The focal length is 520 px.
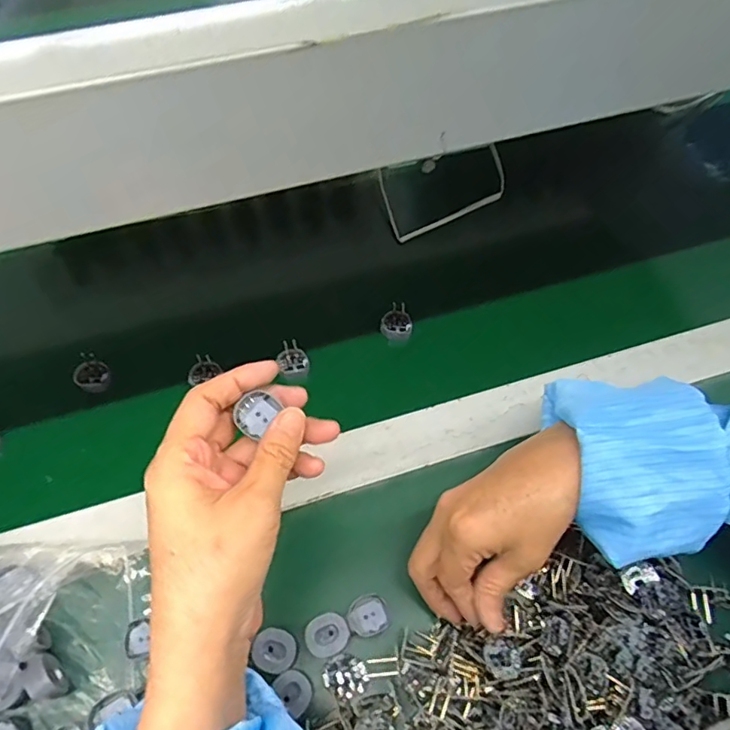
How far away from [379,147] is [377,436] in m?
0.362

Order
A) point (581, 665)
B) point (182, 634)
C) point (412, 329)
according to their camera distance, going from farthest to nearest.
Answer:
point (412, 329) → point (581, 665) → point (182, 634)

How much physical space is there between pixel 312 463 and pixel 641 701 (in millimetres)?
248

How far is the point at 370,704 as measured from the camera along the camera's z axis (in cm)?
32.9

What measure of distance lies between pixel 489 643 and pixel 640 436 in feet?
0.528

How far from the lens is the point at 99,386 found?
1.533ft

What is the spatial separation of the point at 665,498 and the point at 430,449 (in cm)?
17.5

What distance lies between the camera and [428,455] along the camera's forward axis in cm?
42.4

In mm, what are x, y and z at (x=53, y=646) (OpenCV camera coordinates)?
(-212, 191, 356)

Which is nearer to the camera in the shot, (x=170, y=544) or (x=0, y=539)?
(x=170, y=544)

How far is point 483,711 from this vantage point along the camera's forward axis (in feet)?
1.065

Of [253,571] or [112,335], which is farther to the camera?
[112,335]

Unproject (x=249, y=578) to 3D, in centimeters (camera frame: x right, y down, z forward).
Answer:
(-5.1, 9.3, 22.9)

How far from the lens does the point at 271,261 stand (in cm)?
71.4

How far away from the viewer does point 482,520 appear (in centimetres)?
30.4

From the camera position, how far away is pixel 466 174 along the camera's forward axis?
650mm

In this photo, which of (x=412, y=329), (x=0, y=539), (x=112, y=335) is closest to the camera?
(x=0, y=539)

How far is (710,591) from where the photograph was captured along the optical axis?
1.170ft

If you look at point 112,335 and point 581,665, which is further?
point 112,335

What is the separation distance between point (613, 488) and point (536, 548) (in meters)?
0.056

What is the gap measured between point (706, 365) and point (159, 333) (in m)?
0.642

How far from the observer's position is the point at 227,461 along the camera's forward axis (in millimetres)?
281

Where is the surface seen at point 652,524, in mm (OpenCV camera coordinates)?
(160, 89, 293)
